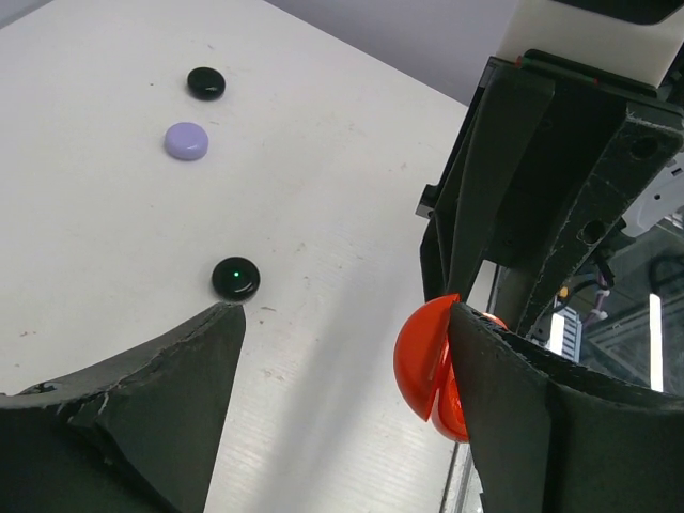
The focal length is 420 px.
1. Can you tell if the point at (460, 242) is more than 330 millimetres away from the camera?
no
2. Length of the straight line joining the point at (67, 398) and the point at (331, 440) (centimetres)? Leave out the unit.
36.2
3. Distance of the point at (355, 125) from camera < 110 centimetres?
yes
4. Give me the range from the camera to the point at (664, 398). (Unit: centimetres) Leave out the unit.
7.0
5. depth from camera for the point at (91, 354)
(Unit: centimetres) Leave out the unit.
37.3
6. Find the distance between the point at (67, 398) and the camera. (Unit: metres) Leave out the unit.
0.064
